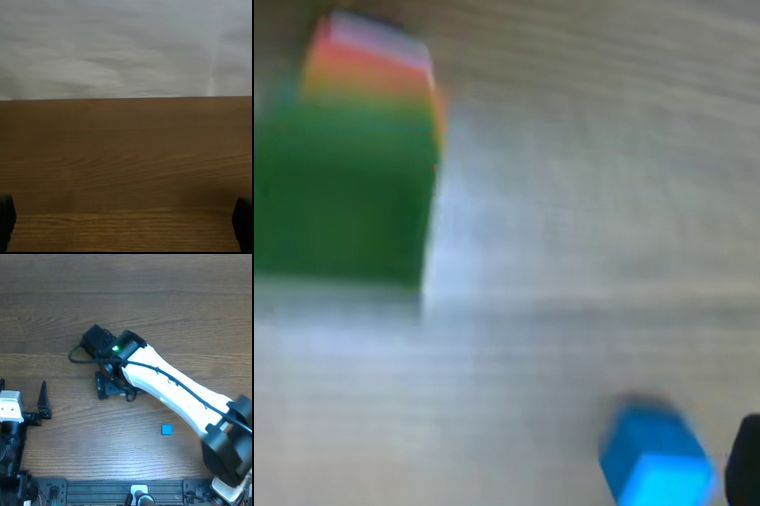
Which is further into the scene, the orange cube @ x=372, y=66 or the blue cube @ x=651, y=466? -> The blue cube
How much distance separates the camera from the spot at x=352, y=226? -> 0.112 meters
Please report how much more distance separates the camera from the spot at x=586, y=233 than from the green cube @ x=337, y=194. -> 0.104 meters
